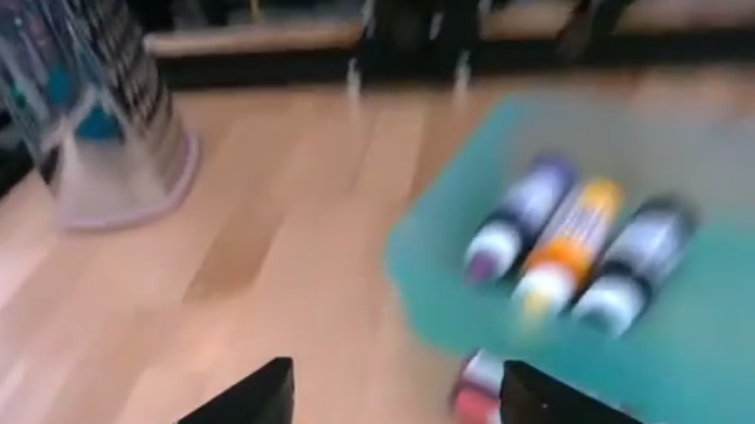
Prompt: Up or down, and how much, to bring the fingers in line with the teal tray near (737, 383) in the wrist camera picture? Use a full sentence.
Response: Looking through the wrist camera, the vertical separation between the gripper's forward line and the teal tray near (737, 383) is 3.2 inches down.

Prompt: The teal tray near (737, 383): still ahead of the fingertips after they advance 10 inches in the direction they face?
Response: No

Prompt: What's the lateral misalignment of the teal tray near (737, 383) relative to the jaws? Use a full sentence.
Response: I need to move sideways to line up with the teal tray near (737, 383), and the move is 7.4 inches right.

